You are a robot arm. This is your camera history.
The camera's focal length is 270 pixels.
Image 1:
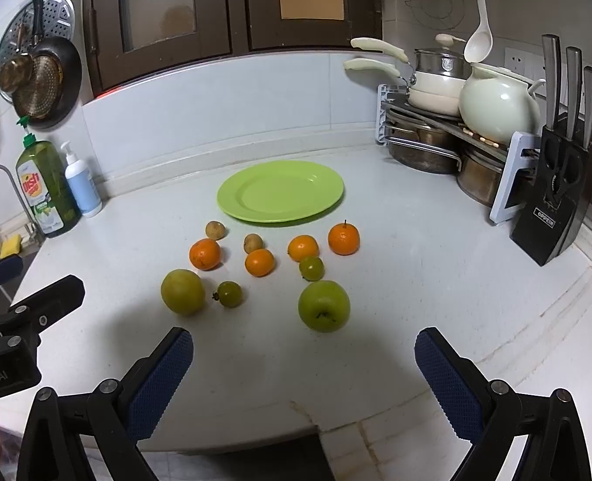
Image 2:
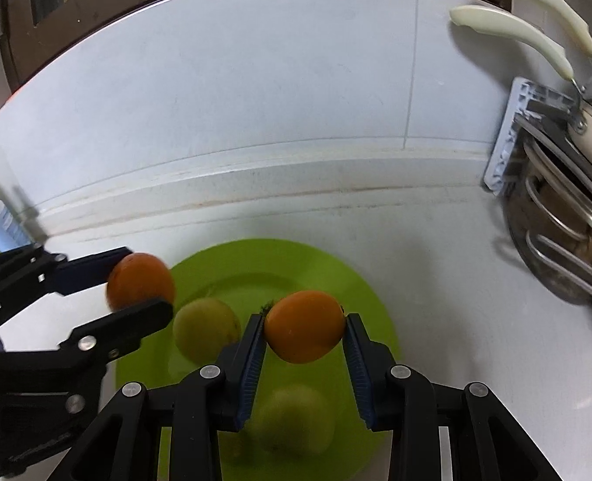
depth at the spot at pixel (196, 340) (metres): 0.161
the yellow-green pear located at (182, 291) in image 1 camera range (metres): 0.262
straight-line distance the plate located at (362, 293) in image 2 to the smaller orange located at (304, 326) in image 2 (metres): 0.111
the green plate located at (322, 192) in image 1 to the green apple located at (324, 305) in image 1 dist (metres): 0.264
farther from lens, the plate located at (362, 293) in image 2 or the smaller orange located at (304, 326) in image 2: plate
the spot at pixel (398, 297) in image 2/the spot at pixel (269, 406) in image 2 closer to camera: spot at pixel (269, 406) in image 2
